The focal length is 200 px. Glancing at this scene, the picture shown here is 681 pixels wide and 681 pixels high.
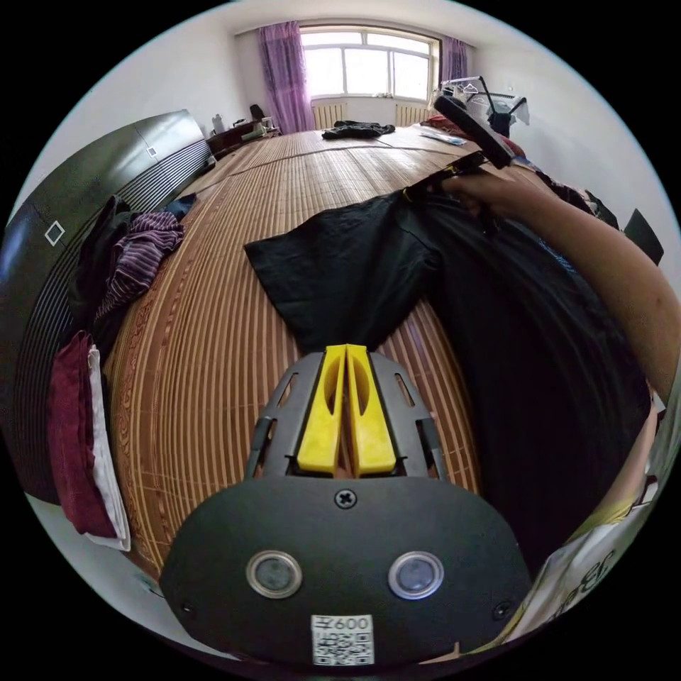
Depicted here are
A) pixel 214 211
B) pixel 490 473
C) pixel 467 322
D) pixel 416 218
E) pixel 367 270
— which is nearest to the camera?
pixel 490 473

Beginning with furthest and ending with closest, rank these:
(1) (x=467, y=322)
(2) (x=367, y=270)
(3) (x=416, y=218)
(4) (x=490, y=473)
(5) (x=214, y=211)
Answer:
(5) (x=214, y=211) → (3) (x=416, y=218) → (2) (x=367, y=270) → (1) (x=467, y=322) → (4) (x=490, y=473)

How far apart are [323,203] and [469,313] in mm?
339

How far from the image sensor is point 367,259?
0.25 m

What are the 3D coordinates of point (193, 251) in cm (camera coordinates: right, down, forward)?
(-30.9, -19.6, 31.4)

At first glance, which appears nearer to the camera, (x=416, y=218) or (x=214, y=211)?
(x=416, y=218)

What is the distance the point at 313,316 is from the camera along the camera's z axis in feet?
0.74

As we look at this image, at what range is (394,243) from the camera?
0.27 m

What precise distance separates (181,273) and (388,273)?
0.37 m

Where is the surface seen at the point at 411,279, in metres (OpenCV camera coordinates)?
(0.082, -0.080, 0.223)

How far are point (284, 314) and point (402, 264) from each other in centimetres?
16.1

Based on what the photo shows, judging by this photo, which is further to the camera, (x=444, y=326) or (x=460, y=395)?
(x=444, y=326)

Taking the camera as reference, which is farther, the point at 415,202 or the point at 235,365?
the point at 415,202

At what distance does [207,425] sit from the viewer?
0.18m

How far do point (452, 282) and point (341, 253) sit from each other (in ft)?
0.51

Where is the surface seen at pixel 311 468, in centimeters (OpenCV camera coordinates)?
(-1.1, 4.3, 6.3)

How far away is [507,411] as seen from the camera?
0.16 m

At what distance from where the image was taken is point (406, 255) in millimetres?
249

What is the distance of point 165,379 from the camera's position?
20.2cm

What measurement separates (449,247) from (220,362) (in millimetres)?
352

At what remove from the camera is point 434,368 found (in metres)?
0.19

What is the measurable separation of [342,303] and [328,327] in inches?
1.40

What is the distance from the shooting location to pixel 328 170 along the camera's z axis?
0.43 metres
